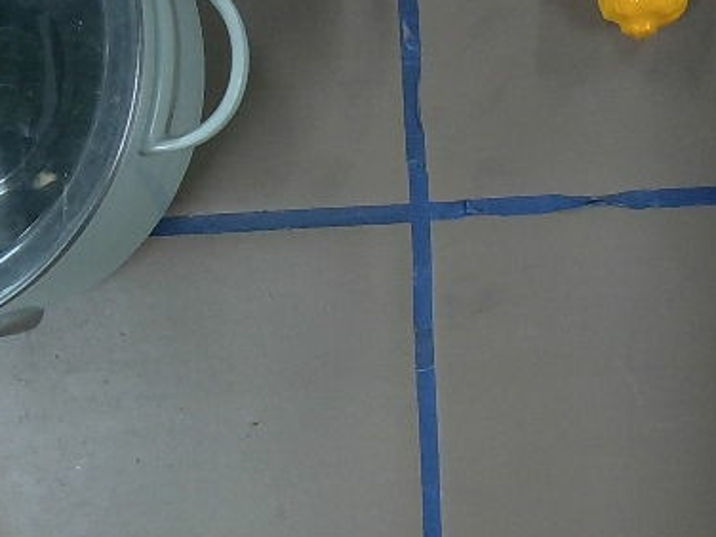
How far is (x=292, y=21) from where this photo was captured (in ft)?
1.47

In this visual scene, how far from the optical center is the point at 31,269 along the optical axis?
33.2 centimetres

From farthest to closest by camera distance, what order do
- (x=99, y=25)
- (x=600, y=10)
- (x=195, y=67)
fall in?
(x=600, y=10)
(x=195, y=67)
(x=99, y=25)

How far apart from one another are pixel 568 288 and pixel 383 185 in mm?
111

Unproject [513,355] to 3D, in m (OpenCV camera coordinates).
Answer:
(0.083, 0.046, 0.466)

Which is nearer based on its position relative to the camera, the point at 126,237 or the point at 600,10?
the point at 126,237

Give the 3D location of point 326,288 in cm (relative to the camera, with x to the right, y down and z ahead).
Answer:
(-1.6, 1.1, 46.3)

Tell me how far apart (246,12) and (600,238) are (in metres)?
0.22

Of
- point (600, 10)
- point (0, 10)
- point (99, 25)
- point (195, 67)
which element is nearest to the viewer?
point (99, 25)

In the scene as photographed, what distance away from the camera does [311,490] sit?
0.48 metres

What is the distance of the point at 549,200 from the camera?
457 millimetres

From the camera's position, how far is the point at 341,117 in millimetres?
453

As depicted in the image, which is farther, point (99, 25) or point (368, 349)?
point (368, 349)

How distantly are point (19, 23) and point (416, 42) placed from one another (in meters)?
0.19

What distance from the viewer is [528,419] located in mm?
470

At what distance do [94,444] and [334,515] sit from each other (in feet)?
0.44

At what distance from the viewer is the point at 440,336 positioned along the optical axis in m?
0.47

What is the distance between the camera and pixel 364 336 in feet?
1.53

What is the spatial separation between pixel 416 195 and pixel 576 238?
8.7 centimetres

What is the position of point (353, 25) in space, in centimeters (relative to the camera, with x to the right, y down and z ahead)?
(-0.2, -12.3, 44.8)

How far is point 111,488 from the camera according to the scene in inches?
18.76

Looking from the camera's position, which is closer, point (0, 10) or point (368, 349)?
point (0, 10)

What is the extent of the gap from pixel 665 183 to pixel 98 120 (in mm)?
285
